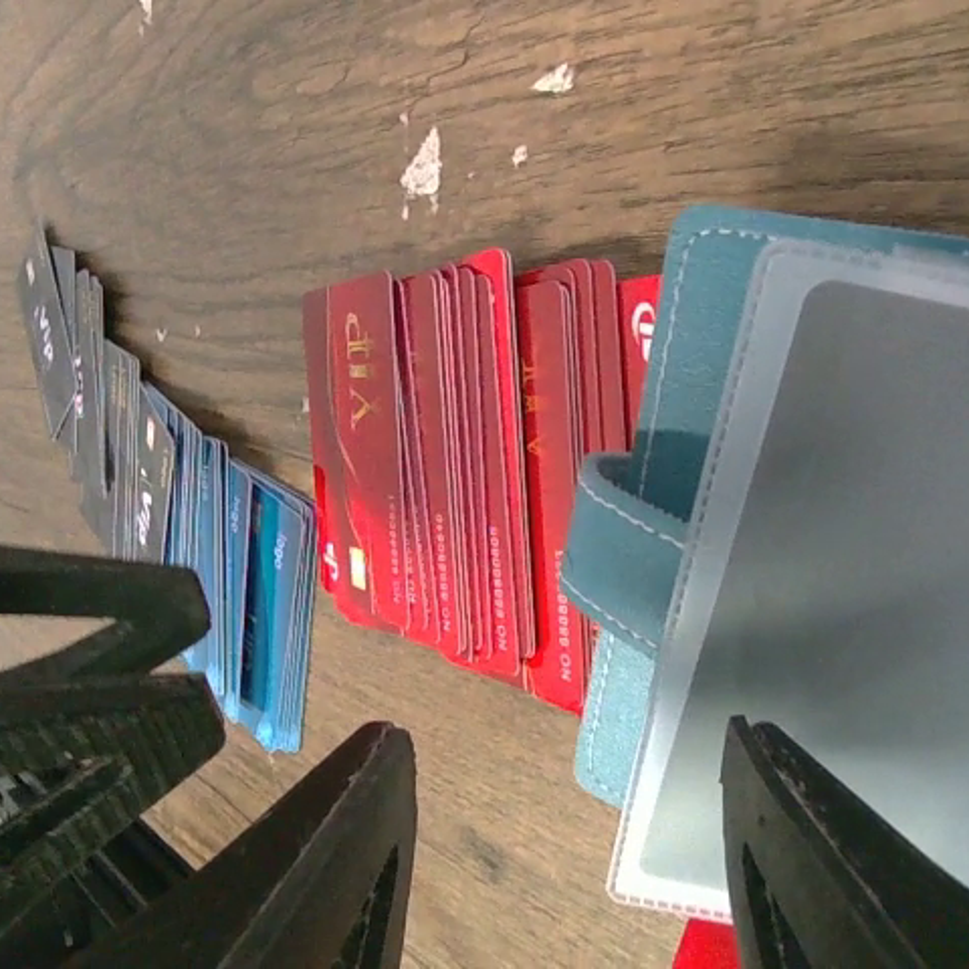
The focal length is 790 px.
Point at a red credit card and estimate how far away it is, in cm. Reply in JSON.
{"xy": [556, 671], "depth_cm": 16.5}
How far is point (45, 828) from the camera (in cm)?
12.1
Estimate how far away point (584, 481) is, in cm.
12.7
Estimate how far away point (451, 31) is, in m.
0.177
